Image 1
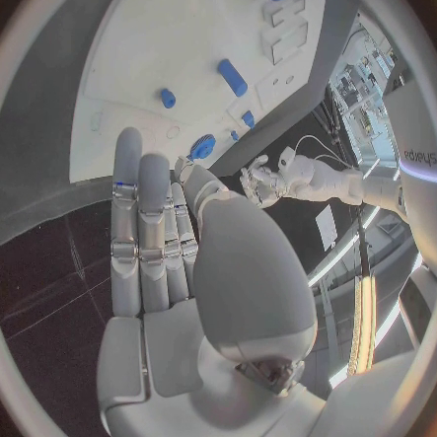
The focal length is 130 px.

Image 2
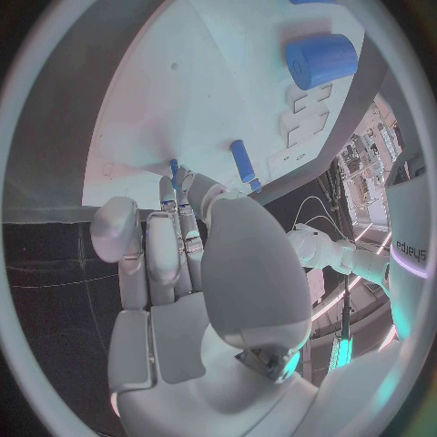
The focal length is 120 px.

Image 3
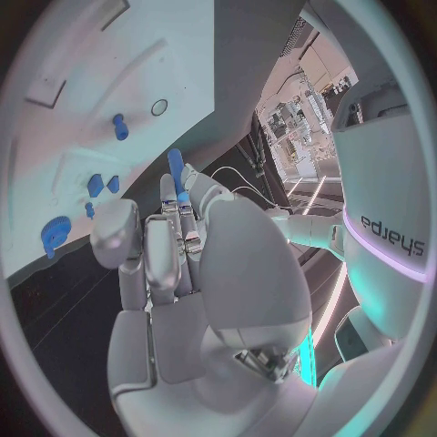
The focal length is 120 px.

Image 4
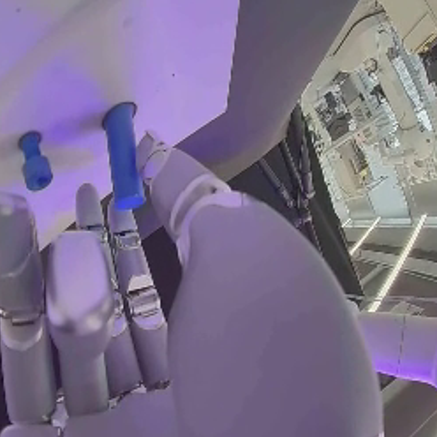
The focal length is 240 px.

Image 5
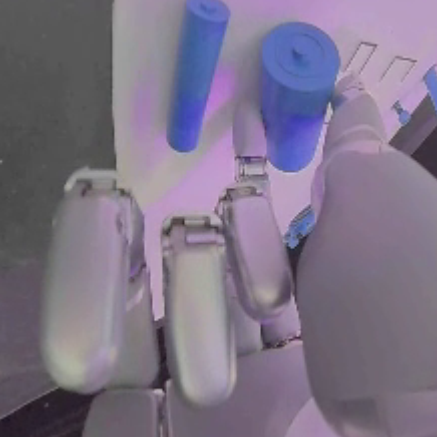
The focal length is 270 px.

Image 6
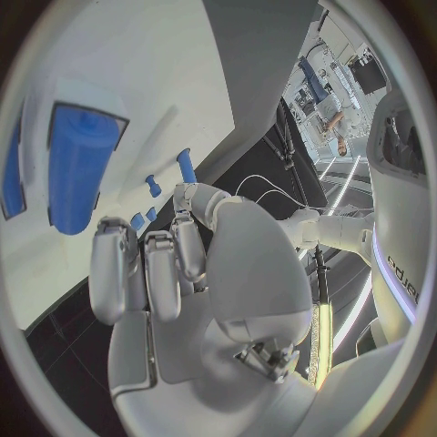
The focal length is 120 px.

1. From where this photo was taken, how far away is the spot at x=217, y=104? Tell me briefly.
The camera depth at the spot at x=217, y=104 is 11.6 centimetres.
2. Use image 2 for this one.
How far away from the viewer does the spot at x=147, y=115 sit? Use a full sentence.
In camera coordinates, the spot at x=147, y=115 has a depth of 7.2 centimetres.
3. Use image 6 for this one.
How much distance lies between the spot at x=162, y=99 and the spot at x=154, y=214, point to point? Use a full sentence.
The direct distance between the spot at x=162, y=99 and the spot at x=154, y=214 works out to 18.2 centimetres.
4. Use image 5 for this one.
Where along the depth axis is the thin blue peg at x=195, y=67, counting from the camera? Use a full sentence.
The range from the camera to the thin blue peg at x=195, y=67 is 7.9 centimetres.
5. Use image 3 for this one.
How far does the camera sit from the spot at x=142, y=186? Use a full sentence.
The camera's distance to the spot at x=142, y=186 comes out to 28.8 centimetres.
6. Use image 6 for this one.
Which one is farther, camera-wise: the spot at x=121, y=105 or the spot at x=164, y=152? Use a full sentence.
Of the spot at x=121, y=105 and the spot at x=164, y=152, the more distant from the viewpoint is the spot at x=164, y=152.
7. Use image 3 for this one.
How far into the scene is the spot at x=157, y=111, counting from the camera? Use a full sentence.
From the lens, the spot at x=157, y=111 is about 12.1 centimetres away.
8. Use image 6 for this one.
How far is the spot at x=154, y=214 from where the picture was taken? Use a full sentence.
Seen from the camera, the spot at x=154, y=214 lies at a depth of 21.9 centimetres.
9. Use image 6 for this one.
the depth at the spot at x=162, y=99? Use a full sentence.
The picture puts the spot at x=162, y=99 at a depth of 6.6 centimetres.
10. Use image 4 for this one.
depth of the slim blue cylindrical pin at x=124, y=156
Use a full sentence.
In camera coordinates, the slim blue cylindrical pin at x=124, y=156 has a depth of 11.3 centimetres.
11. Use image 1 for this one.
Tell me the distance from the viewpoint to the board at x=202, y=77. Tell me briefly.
The camera depth at the board at x=202, y=77 is 12.1 centimetres.
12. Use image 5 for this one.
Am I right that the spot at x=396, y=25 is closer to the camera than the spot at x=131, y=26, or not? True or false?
false
